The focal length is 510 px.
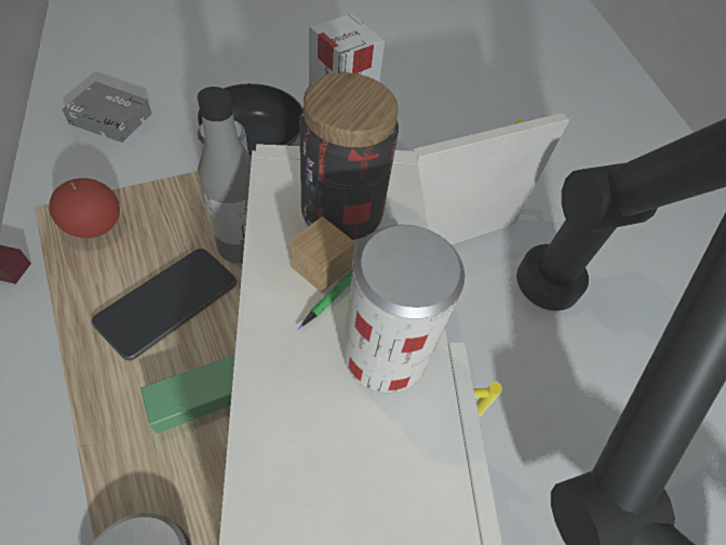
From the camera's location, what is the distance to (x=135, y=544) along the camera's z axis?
0.453 meters

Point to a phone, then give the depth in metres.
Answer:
[163, 303], 0.614 metres

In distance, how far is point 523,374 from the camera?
609mm

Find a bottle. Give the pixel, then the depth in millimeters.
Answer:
[224,173], 539 millimeters

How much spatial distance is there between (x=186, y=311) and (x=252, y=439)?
11.72 inches

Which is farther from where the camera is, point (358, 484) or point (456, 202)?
point (456, 202)

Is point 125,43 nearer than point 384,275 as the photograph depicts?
No

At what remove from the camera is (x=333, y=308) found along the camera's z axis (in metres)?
0.412

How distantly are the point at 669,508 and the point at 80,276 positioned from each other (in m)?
0.664

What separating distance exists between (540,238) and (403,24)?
1.831ft

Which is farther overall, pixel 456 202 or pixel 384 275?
pixel 456 202

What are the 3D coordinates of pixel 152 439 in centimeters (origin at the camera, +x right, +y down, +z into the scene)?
(-21.2, 17.0, 53.6)

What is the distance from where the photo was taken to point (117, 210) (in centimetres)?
65.0

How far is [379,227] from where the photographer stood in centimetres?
46.3

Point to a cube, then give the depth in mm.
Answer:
[321, 254], 397 mm

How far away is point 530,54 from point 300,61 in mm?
463

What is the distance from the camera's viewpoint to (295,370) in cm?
38.1

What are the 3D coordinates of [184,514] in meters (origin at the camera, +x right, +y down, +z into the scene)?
(-0.169, 0.230, 0.500)

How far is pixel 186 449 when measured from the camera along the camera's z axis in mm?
533

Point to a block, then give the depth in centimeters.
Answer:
[4,263], 60.3 centimeters

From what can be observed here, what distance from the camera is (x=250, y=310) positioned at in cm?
40.5
